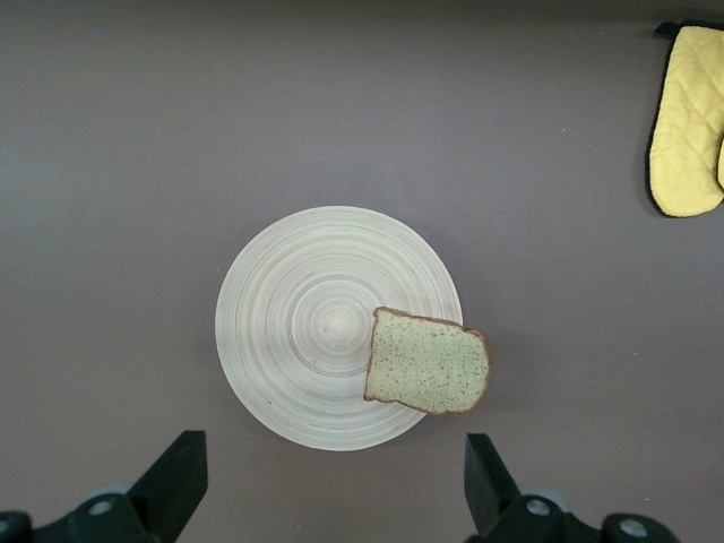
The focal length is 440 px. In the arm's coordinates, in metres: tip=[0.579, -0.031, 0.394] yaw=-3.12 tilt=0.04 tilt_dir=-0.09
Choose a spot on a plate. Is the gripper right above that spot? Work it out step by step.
Plate: at (302, 289)
Going straight down, the gripper lands at: (371, 299)
Offset right in the image ≈ -0.087 m
Offset up in the image ≈ 0.015 m
Image right, in the arm's axes = (cos(yaw), sin(yaw)) = (cos(-3.12), sin(-3.12)) = (-1.000, -0.022)
Image up, in the arm's axes = (-sin(yaw), cos(yaw)) = (0.022, -1.000)
Move = offset right · image right + offset up · image up = -0.087 · (-1.000, -0.022) + 0.015 · (0.022, -1.000) = (0.087, -0.013) m
Goal = tip + move = (0.579, -0.031) + (0.087, -0.013) = (0.666, -0.044) m
Distance to move = √(0.087² + (-0.013)²) = 0.088 m
Lined up (within 0.02 m)? 0.088 ≥ 0.02, so no
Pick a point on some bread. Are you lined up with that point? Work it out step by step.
Bread: at (428, 362)
Going straight down, the gripper lands at: (371, 299)
Offset right in the image ≈ 0.066 m
Offset up in the image ≈ -0.070 m
Image right, in the arm's axes = (cos(yaw), sin(yaw)) = (cos(-3.12), sin(-3.12)) = (-1.000, -0.022)
Image up, in the arm's axes = (-sin(yaw), cos(yaw)) = (0.022, -1.000)
Move = offset right · image right + offset up · image up = 0.066 · (-1.000, -0.022) + (-0.070) · (0.022, -1.000) = (-0.068, 0.069) m
Goal = tip + move = (0.579, -0.031) + (-0.068, 0.069) = (0.511, 0.038) m
Distance to move = √((-0.068)² + 0.069²) = 0.097 m
Lined up (within 0.02 m)? 0.097 ≥ 0.02, so no
